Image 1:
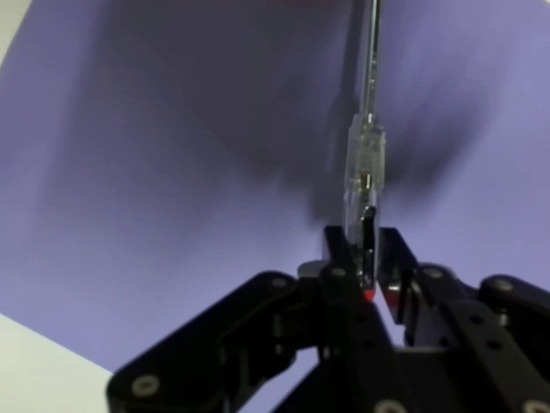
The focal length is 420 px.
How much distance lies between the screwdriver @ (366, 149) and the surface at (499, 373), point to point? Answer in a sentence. Taking depth into account, the screwdriver @ (366, 149) and the surface at (499, 373) are 0.102 m apart.
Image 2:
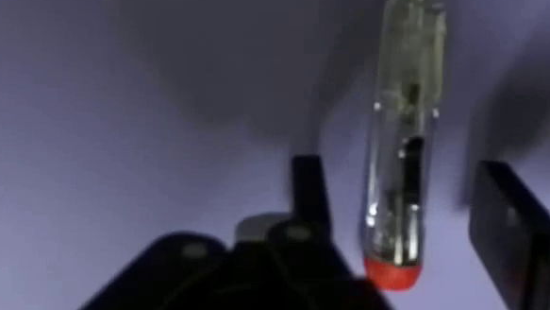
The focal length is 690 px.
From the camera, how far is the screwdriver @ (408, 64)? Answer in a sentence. The screwdriver @ (408, 64) appears at a camera distance of 0.166 m.
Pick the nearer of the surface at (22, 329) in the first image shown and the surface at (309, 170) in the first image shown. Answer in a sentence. Of the surface at (22, 329) in the first image shown and the surface at (309, 170) in the first image shown, nearest the camera position is the surface at (309, 170) in the first image shown.
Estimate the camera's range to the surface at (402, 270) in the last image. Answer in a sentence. The camera's distance to the surface at (402, 270) in the last image comes out to 0.173 m.
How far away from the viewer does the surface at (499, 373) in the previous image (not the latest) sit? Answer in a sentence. Seen from the camera, the surface at (499, 373) in the previous image (not the latest) lies at a depth of 0.077 m.
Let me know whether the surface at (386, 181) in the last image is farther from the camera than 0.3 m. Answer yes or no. No
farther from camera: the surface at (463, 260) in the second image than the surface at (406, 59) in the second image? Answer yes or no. Yes
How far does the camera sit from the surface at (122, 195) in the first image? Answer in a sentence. The photo places the surface at (122, 195) in the first image at a depth of 0.196 m.
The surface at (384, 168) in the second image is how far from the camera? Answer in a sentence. The photo places the surface at (384, 168) in the second image at a depth of 0.172 m.
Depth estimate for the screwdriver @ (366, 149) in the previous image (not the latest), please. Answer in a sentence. From the lens, the screwdriver @ (366, 149) in the previous image (not the latest) is about 0.163 m away.
